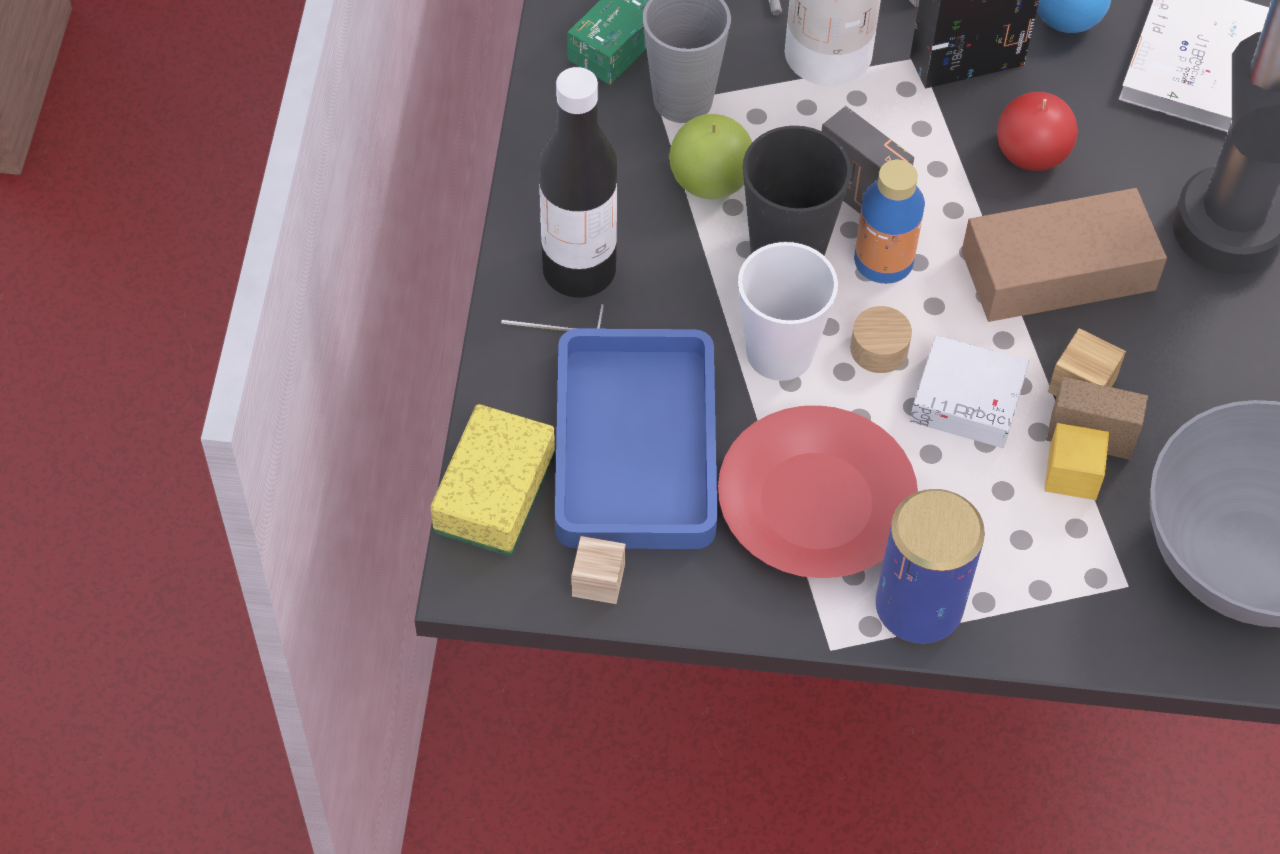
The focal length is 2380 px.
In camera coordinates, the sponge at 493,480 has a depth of 1.8 meters.
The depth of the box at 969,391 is 1.8 meters.
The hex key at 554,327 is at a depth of 1.9 meters.
